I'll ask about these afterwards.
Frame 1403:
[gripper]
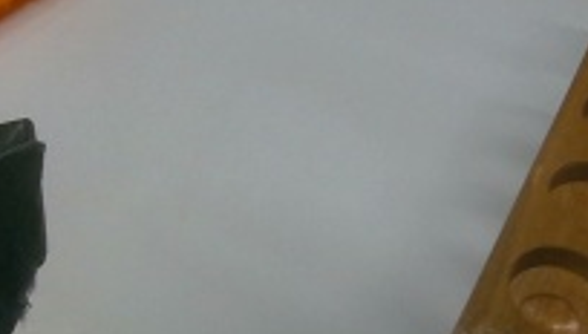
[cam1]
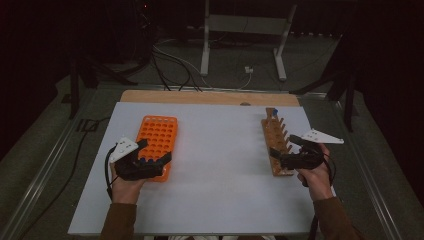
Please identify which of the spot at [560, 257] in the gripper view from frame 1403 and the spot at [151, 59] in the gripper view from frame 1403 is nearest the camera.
The spot at [560, 257] in the gripper view from frame 1403
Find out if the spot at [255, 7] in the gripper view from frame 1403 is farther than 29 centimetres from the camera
Yep
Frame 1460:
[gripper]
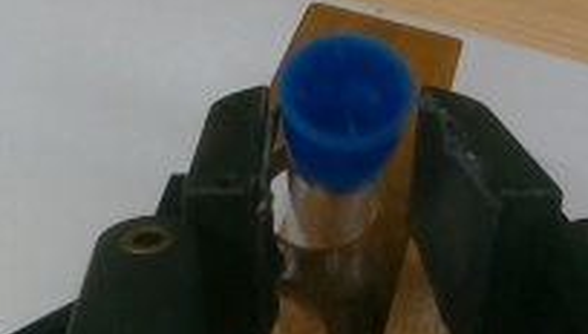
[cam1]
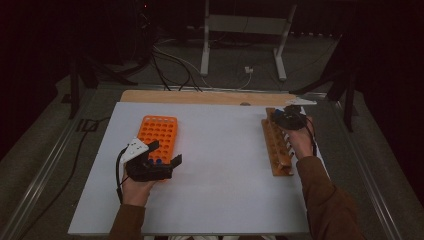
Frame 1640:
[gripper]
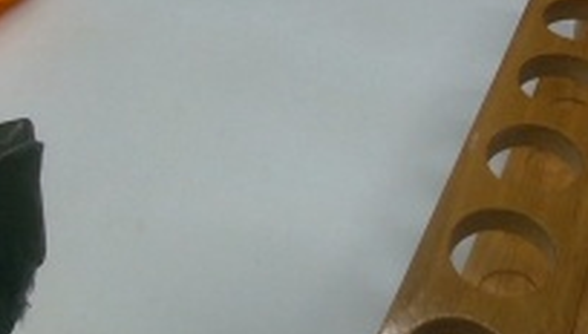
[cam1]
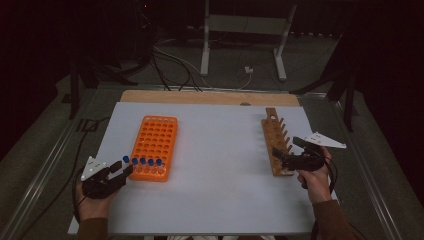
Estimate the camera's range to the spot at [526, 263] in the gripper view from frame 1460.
~7.2 centimetres
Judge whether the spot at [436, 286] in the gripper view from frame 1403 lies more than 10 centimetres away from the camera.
Yep
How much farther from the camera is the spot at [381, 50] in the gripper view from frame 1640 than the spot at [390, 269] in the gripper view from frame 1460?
23.5 centimetres
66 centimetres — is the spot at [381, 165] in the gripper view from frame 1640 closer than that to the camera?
Yep
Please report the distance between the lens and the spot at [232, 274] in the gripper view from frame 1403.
~25.5 centimetres
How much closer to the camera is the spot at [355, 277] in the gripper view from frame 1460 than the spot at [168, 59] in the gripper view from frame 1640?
26.2 centimetres
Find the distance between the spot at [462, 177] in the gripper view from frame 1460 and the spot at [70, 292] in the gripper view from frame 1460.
~15.0 centimetres
